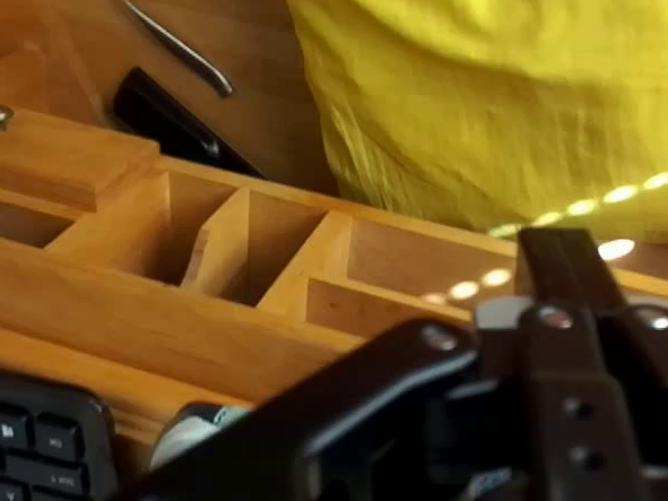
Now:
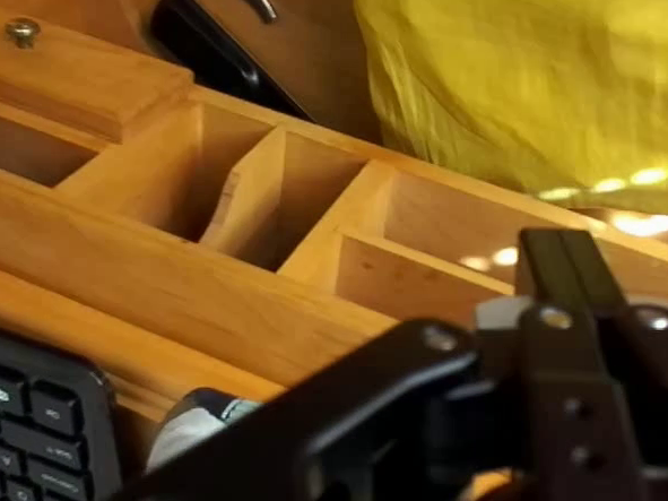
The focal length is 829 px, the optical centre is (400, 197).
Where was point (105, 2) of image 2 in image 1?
[69, 88]
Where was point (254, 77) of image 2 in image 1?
[215, 147]
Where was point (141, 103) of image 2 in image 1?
[113, 174]
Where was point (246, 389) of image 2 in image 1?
[234, 403]
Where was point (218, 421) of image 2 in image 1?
[212, 425]
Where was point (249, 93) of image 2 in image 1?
[211, 160]
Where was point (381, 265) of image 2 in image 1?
[346, 303]
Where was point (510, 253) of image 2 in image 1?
[466, 286]
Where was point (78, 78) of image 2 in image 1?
[52, 155]
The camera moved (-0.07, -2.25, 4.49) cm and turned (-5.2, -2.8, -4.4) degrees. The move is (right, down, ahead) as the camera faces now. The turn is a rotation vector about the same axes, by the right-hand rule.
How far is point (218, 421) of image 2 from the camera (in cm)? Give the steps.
In image 1: (212, 425)
Lens distortion: small
Without the rotation = (212, 425) rotated by (5.2, 2.8, 4.4) degrees = (244, 331)
Shift in y = 331 - 421 = -90 px
Pixels from centre = 331 - 197 = 134 px
Depth = (focal length * move down - pixels from centre * move ahead) / shift = (829 * (-2.25) - 134 * 4.49) / (-90) = (-1865.25 - 601.66) / (-90) = -2466.91 / (-90) = 27.4 cm
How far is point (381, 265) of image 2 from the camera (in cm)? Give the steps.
In image 1: (346, 303)
Lens distortion: small
Without the rotation = (346, 303) rotated by (5.2, 2.8, 4.4) degrees = (382, 224)
Shift in y = 224 - 265 = -41 px
Pixels from centre = 224 - 197 = 27 px
Depth = (focal length * move down - pixels from centre * move ahead) / shift = (829 * (-2.25) - 27 * 4.49) / (-41) = (-1865.25 - 121.23) / (-41) = -1986.48 / (-41) = 48.5 cm
